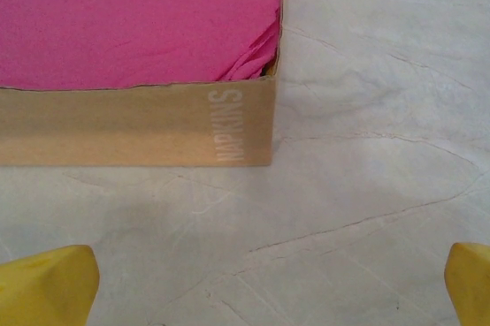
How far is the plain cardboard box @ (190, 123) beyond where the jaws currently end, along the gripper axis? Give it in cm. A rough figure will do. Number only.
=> 5
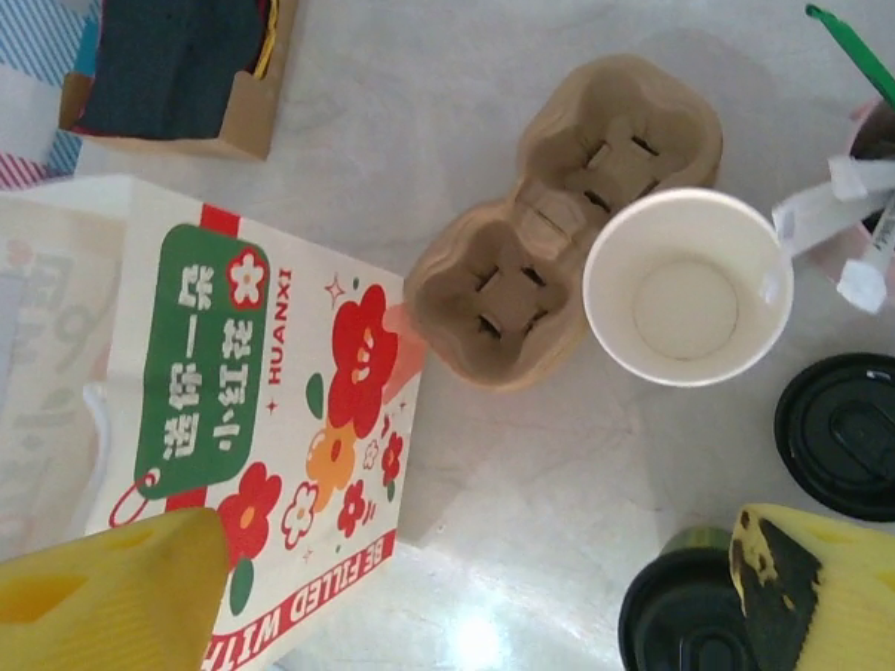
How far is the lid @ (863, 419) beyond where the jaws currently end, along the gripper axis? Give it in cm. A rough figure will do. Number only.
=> 20
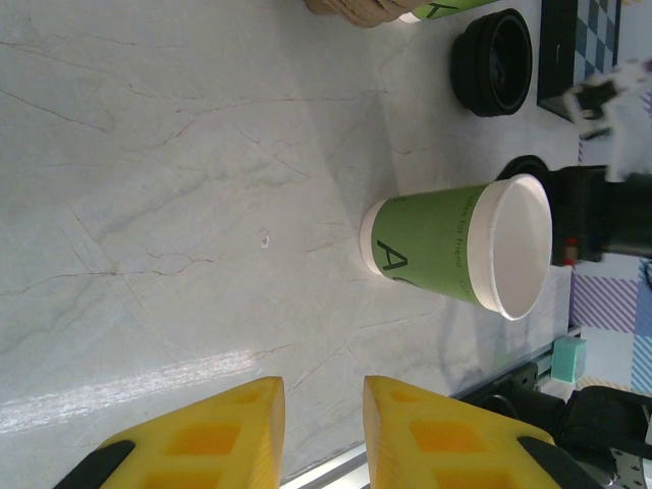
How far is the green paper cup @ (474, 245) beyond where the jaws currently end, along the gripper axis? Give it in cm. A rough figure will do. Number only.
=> 14
